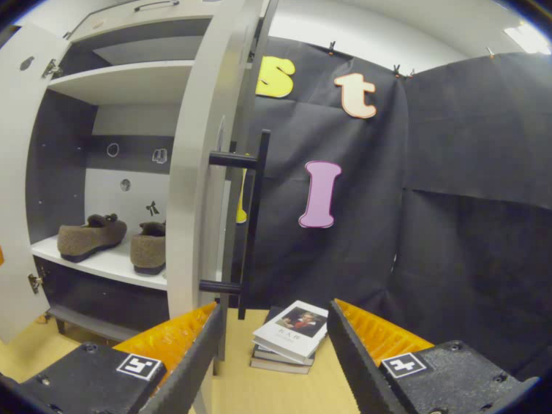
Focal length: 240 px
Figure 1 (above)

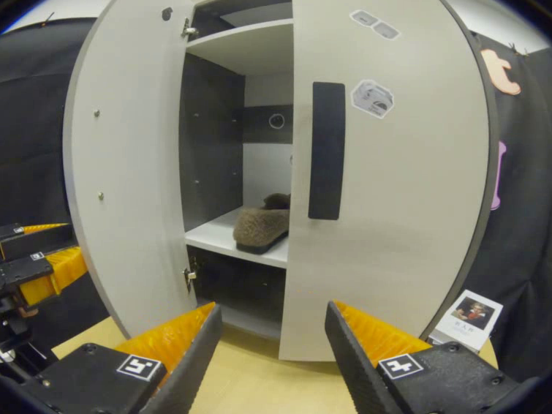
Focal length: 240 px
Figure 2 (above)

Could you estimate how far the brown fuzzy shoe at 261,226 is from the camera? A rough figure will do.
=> 0.44 m
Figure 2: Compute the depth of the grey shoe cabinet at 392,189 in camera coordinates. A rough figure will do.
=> 0.27 m
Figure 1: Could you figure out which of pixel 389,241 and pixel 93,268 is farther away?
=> pixel 389,241
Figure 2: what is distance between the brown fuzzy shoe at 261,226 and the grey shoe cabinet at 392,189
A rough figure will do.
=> 0.25 m
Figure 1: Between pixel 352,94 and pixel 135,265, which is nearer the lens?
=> pixel 135,265
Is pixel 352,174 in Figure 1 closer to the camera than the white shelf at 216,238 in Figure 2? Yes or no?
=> no
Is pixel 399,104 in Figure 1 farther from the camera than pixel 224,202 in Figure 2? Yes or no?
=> yes
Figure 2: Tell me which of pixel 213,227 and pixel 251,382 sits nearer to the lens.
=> pixel 251,382
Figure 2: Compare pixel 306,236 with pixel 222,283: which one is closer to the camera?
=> pixel 306,236
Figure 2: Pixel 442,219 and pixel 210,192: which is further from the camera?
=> pixel 210,192
